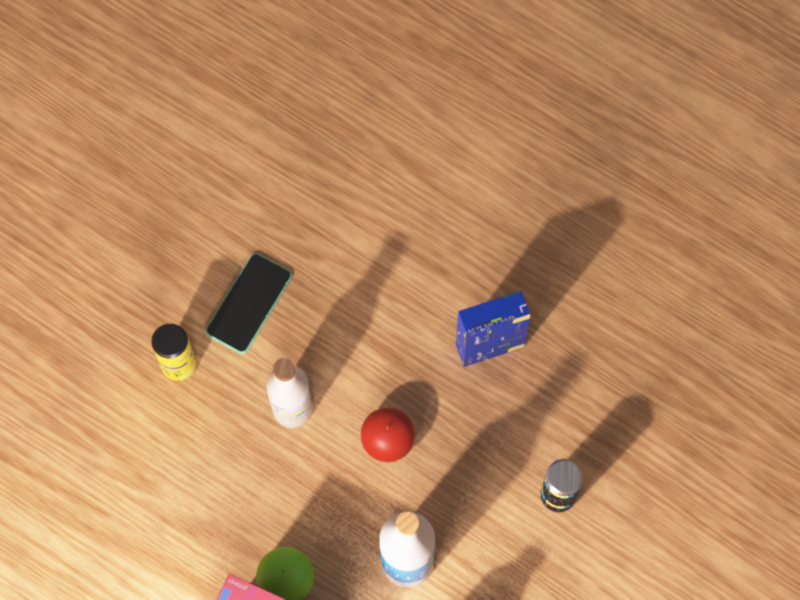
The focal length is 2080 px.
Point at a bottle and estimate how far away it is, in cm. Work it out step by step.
Pixel: (407, 549)
Edge pixels: (380, 549), (434, 549)
Size in the image = 434 - 380 = 54 px
Actual size: about 7.4 cm
Depth = focal length * actual size / size in the image = 2080 * 7.4 / 54 = 285.0 cm
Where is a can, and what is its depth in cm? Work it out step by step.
Pixel: (561, 485)
Edge pixels: (544, 479), (578, 491)
Size in the image = sqrt((578 - 544)^2 + (491 - 479)^2) = 36 px
Actual size: about 5.0 cm
Depth = focal length * actual size / size in the image = 2080 * 5.0 / 36 = 288.9 cm
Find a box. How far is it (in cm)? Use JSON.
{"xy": [492, 328], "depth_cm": 295.5}
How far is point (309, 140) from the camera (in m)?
3.22
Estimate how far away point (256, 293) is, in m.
3.14
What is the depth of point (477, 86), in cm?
324.4
